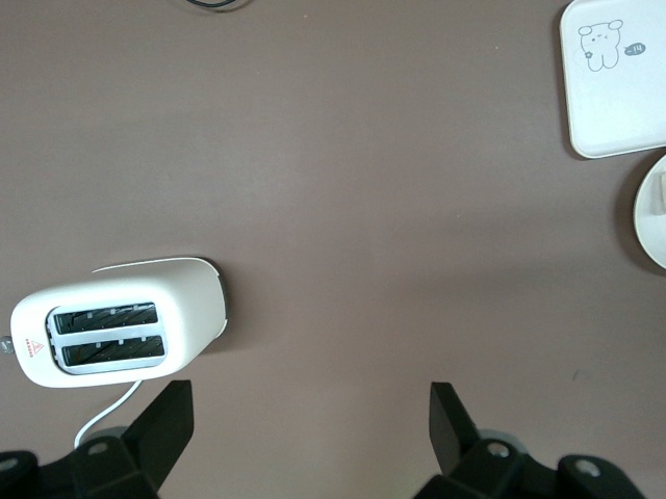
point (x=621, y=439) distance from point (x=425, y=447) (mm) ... 316
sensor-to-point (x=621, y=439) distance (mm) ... 647
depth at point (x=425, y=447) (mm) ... 662
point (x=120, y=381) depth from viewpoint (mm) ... 499
